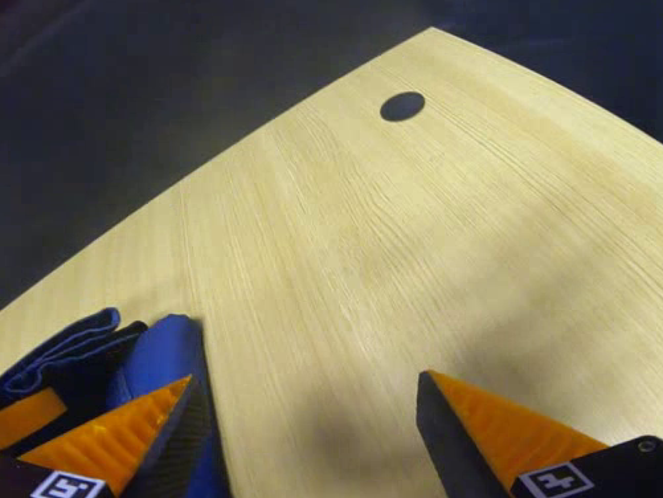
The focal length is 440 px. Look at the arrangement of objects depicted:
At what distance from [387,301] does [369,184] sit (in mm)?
139

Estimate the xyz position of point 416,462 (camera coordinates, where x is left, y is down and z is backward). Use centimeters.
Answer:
(-5.5, 15.4, -23.5)

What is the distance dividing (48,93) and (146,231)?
24.5cm

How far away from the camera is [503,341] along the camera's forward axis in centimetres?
25.8

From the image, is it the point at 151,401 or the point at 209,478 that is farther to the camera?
the point at 209,478

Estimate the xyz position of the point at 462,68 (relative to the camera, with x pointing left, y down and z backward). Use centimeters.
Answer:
(-15.4, -22.8, -42.7)

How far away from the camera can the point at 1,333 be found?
0.585 meters

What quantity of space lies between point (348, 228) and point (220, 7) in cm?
30.7

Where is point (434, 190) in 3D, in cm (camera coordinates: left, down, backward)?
(-9.0, -5.6, -35.7)

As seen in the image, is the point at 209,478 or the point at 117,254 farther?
the point at 117,254

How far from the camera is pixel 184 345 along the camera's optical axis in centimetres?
34.9

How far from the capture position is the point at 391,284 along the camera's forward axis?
12.78 inches

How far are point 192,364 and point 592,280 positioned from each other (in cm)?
31.6

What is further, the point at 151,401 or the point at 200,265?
the point at 200,265

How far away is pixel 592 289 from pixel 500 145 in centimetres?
17.3

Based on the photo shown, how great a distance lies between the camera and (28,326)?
0.550 metres

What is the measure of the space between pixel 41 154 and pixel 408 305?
19.04 inches

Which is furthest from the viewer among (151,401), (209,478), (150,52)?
(150,52)

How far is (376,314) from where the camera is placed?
0.314m

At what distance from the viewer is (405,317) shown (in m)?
0.301

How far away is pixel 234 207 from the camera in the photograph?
1.544 ft

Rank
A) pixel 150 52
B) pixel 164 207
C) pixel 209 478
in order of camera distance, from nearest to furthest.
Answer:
pixel 209 478 → pixel 150 52 → pixel 164 207

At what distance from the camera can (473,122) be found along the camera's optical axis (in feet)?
1.242
